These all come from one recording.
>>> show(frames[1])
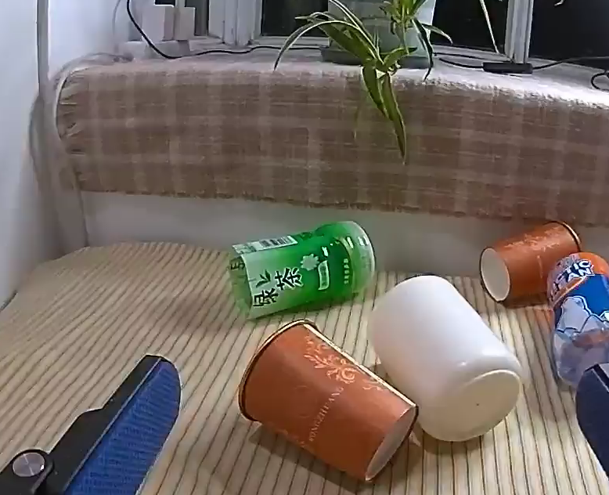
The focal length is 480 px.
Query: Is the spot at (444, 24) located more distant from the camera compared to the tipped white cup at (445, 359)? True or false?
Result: True
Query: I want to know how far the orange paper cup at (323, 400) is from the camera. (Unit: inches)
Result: 9.5 in
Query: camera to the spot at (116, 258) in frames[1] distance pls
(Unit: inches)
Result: 19.3 in
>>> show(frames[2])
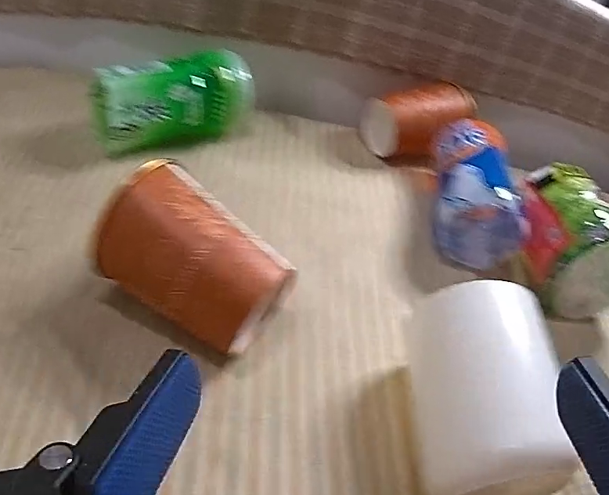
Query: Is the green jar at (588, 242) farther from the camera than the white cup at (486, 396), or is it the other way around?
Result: The green jar
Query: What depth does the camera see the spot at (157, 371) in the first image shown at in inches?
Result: 4.1 in
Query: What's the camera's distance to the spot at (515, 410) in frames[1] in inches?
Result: 11.5 in
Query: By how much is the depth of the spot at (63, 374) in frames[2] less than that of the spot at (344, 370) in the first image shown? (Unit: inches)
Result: 1.9 in
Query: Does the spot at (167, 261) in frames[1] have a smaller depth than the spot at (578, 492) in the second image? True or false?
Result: False
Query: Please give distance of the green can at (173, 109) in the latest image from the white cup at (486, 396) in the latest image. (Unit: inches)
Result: 10.7 in
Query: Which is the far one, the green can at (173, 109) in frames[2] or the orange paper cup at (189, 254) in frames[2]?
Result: The green can
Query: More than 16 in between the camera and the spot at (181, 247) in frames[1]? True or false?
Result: True
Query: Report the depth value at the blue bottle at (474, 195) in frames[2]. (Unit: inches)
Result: 11.8 in
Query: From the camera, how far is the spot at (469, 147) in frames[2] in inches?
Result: 13.7 in
